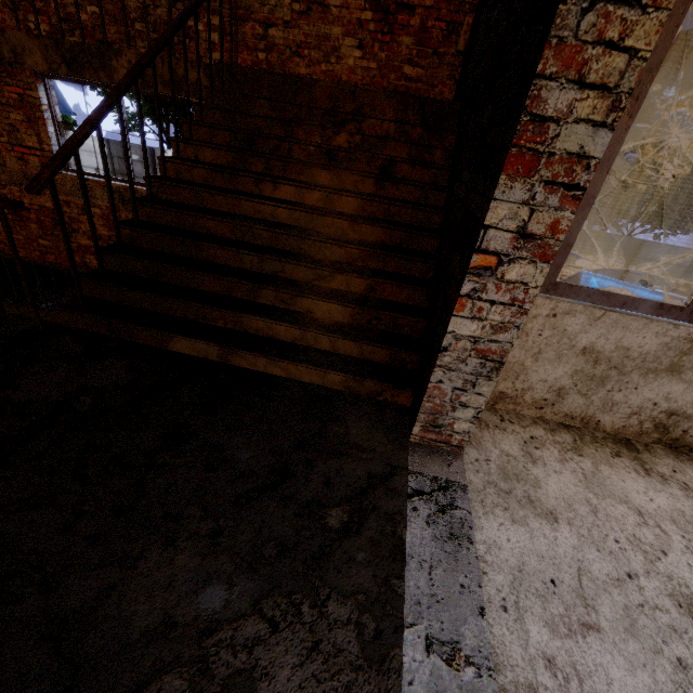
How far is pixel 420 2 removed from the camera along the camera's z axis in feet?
13.7

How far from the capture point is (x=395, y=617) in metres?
1.20

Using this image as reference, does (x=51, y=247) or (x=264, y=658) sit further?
(x=51, y=247)

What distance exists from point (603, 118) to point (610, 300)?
1.09 meters

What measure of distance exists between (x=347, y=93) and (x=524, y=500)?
3625 mm

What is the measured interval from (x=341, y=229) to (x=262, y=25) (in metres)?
3.93

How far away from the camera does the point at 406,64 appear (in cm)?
450

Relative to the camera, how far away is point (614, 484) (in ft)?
6.25

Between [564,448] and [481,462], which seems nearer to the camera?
[481,462]

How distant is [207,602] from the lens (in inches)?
45.5

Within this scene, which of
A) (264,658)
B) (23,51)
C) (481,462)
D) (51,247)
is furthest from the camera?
(51,247)

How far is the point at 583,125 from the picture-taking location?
1.14 meters

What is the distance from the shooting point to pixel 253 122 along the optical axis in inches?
125

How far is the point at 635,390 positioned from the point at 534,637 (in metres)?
1.59

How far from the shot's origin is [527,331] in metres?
2.04

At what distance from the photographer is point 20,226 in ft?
22.0

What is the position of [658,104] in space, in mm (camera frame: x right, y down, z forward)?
(59052, -45748, 65500)

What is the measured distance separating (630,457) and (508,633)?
4.95 feet

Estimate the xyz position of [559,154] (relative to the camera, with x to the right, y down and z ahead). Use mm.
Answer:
(729, -658, 1187)

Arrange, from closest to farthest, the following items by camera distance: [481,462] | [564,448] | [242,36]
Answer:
[481,462] < [564,448] < [242,36]

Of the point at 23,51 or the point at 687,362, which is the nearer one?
the point at 687,362

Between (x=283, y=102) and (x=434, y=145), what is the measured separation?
4.82 ft

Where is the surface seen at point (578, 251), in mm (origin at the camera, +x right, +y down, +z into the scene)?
(3404, -1389, 5078)
